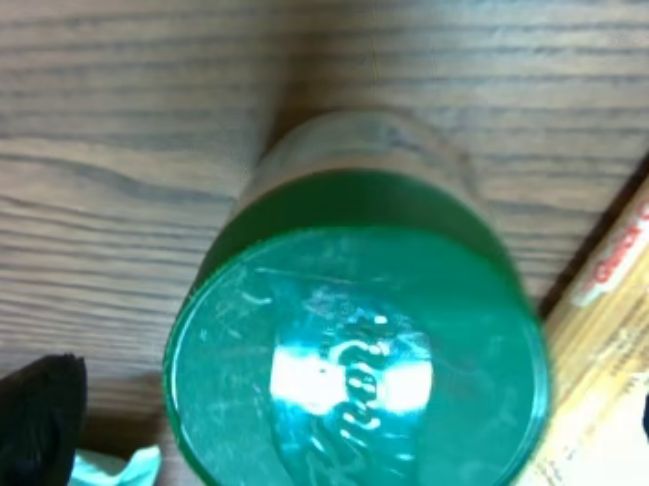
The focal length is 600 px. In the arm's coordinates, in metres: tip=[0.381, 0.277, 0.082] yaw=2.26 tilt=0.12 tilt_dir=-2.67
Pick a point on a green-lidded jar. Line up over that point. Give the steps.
Green-lidded jar: at (357, 382)
Going straight down, the gripper lands at: (364, 389)
Error right in the image ≈ -0.001 m
Error up in the image ≈ 0.001 m
Image right, in the arm's axes = (cos(yaw), sin(yaw)) = (cos(2.26), sin(2.26)) = (-0.636, 0.772)
Image up, in the arm's axes = (-sin(yaw), cos(yaw)) = (-0.772, -0.636)
Move = error right × image right + error up × image up = -0.001 × (-0.636, 0.772) + 0.001 × (-0.772, -0.636) = (0.000, -0.001) m
Goal = tip + move = (0.381, 0.277) + (0.000, -0.001) = (0.381, 0.276) m
Length of the move = √(0.000² + (-0.001)²) = 0.001 m
Lined up to begin with (within 0.02 m)? 0.001 < 0.02, so yes
